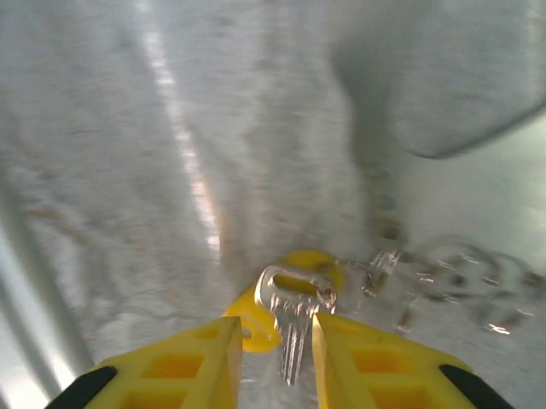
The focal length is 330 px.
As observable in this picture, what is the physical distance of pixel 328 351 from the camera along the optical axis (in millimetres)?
69

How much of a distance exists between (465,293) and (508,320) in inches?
0.71

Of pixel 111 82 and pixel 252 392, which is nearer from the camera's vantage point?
pixel 111 82

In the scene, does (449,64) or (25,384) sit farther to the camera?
(25,384)

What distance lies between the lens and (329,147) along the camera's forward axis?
3.71 inches

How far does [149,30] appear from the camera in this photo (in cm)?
8.8

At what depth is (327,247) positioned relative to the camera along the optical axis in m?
0.105

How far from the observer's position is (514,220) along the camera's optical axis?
0.316 feet

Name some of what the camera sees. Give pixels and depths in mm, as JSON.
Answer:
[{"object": "key", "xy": [294, 331], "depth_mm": 115}]

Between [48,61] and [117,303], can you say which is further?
[117,303]

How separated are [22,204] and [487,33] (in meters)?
0.145

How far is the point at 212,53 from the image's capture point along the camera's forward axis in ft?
0.290

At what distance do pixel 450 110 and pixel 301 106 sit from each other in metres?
0.039

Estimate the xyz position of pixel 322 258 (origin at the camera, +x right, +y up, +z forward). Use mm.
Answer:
(15, -17, 106)

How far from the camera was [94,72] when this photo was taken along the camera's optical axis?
0.304 ft

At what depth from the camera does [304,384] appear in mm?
124

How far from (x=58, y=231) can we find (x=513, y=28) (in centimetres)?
14.4

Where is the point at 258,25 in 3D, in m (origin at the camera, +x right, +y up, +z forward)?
(-0.004, 0.046, 0.085)
